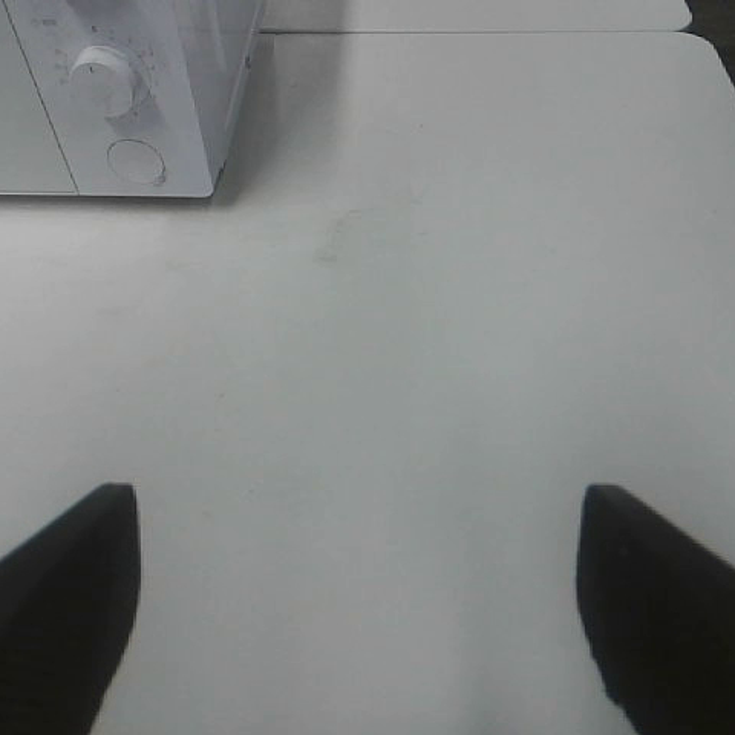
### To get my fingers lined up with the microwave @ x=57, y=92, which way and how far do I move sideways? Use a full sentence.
Seen from the wrist camera, the microwave @ x=57, y=92 is offset from the fingertips by 17.5 centimetres left.

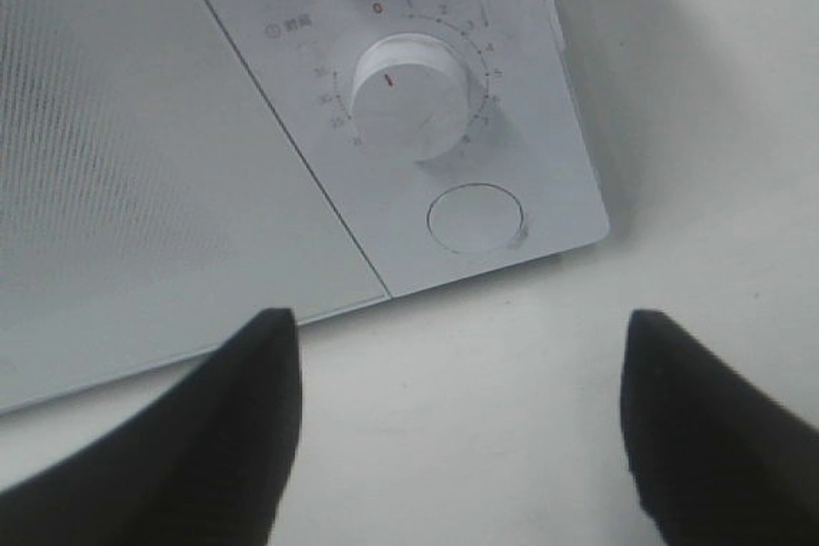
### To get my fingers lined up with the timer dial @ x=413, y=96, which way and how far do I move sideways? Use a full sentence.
Seen from the wrist camera, the timer dial @ x=413, y=96 is offset from the fingertips by 1.1 centimetres left.

